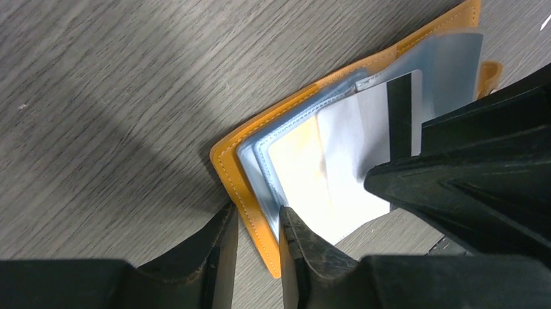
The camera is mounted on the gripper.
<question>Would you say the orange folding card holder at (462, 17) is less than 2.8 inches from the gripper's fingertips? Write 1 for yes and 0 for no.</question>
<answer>0</answer>
